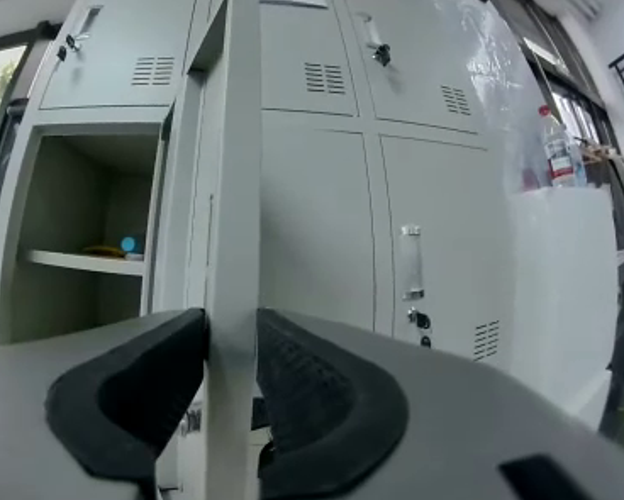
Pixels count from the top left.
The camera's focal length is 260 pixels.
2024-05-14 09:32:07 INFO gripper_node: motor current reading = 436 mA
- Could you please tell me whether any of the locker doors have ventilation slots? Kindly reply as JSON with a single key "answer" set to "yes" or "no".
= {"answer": "yes"}
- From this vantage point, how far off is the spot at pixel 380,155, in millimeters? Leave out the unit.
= 392
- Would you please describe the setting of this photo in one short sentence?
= It is an indoor room with grey metal lockers.
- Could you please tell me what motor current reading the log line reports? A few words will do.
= 436 mA
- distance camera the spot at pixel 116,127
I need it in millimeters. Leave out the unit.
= 277
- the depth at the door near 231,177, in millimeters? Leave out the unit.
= 107
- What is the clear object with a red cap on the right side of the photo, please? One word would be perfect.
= Bottle
